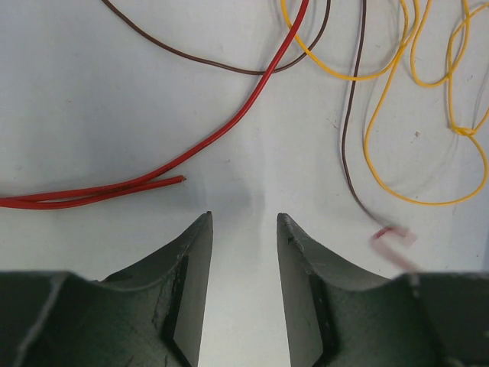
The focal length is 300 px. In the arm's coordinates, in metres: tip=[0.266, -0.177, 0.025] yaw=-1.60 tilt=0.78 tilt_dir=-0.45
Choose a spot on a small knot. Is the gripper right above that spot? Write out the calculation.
Small knot: pixel (466, 131)
Going straight down, the gripper lands at: (233, 213)
Gap right in the image ≈ 0.183 m
Gap up in the image ≈ 0.043 m
Image right, in the arm's axes = (cos(yaw), sin(yaw)) = (cos(-1.60), sin(-1.60)) = (-0.029, -1.000)
Image up, in the arm's axes = (-sin(yaw), cos(yaw)) = (1.000, -0.029)
Move = gap right * image right + gap up * image up = 0.183 * (-0.029, -1.000) + 0.043 * (1.000, -0.029) = (0.038, -0.184) m
Target = tip + move = (0.266, -0.177) + (0.038, -0.184) = (0.304, -0.361) m
Distance to move = sqrt(0.038^2 + (-0.184)^2) = 0.188 m
Lined up (within 0.02 m)? 0.188 >= 0.02, so no
